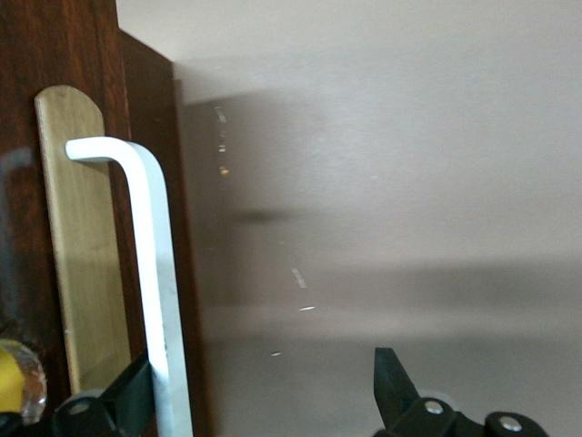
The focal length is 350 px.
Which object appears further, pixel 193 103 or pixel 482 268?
pixel 193 103

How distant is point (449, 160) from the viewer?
0.240 metres

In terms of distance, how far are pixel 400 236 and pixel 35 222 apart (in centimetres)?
21.1

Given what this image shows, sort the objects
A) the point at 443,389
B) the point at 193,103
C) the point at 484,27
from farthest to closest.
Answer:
the point at 193,103, the point at 443,389, the point at 484,27

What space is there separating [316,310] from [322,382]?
0.058 m

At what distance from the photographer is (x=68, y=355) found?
0.133 m

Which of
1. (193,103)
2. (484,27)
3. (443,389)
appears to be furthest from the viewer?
(193,103)

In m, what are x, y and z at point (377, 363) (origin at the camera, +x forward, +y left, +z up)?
(0.140, -0.034, -0.056)

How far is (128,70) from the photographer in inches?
8.97

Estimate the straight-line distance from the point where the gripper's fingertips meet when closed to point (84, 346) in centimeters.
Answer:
7.8

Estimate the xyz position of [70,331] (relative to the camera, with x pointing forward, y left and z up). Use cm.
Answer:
(13.3, 8.5, -4.2)

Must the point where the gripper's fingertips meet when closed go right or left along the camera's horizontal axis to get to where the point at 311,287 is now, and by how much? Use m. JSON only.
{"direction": "right", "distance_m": 0.024}

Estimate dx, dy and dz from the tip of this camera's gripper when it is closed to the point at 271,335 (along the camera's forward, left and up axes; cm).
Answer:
(11.9, 0.8, -2.9)

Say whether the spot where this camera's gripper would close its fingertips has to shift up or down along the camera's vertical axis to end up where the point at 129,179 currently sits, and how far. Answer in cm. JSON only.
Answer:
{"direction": "up", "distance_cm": 7.8}

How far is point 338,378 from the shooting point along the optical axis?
273 mm

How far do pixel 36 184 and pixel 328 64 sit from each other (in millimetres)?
200

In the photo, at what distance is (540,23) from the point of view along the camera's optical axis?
0.720 ft

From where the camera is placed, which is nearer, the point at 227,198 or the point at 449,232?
the point at 449,232

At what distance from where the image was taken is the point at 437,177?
24.3 cm

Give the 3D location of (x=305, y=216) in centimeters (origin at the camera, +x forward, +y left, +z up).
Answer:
(26.8, -0.9, 0.5)

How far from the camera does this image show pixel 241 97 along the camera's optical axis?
27.2 cm

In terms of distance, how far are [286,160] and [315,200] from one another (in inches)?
1.47

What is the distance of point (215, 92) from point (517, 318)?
0.275 meters

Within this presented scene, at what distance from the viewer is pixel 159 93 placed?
26.1 cm

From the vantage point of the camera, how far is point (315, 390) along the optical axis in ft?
0.913

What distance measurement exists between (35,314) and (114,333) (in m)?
0.032

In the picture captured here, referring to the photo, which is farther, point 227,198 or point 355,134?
point 227,198
